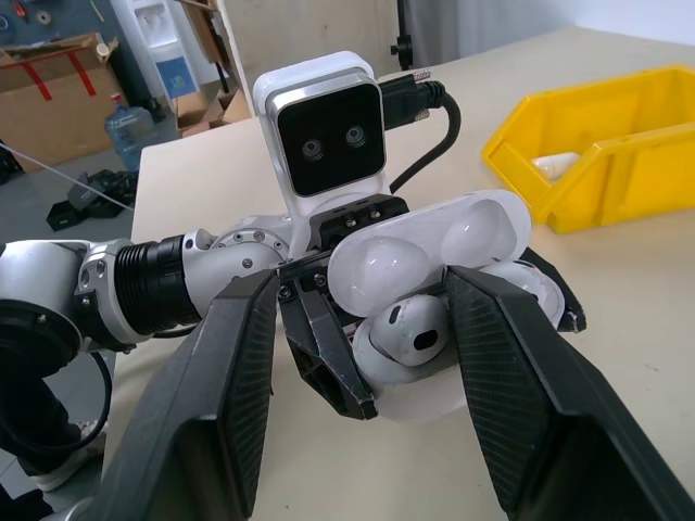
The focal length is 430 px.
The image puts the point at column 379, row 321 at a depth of 102 mm.
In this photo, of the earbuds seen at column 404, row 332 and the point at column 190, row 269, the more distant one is the point at column 190, row 269.
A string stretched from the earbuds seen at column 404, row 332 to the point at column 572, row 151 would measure 417 mm.
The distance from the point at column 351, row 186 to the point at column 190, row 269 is 117 mm.
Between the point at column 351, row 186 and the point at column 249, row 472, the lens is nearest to the point at column 249, row 472.
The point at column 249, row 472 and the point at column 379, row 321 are 46 mm apart.
